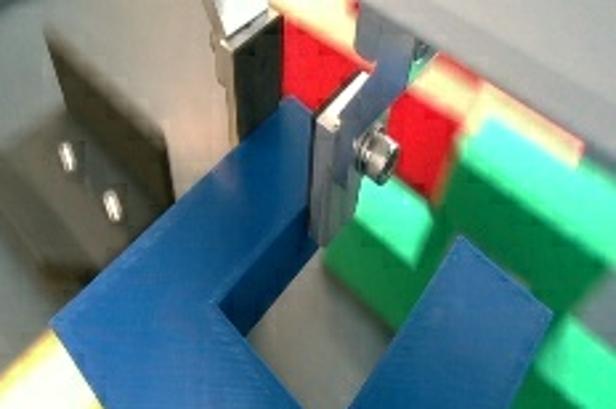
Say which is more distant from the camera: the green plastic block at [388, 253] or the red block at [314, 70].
Farther: the red block
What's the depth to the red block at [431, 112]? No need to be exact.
25 cm from the camera.
